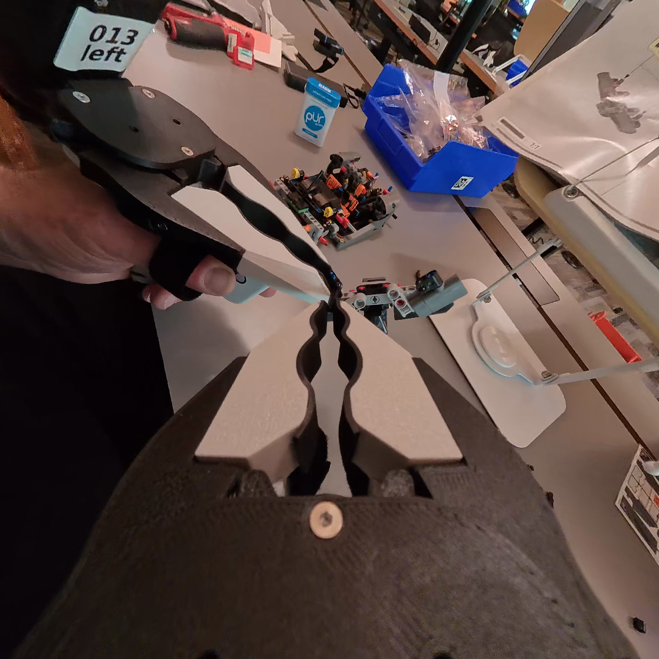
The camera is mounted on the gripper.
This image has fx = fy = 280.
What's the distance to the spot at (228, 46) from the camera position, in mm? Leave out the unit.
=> 495
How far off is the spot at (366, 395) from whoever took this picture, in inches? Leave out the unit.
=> 3.1
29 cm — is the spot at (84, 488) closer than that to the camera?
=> yes
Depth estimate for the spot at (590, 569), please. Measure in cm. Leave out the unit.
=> 27.7
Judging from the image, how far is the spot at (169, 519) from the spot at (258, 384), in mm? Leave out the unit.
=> 37
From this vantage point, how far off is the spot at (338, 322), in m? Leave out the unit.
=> 0.124
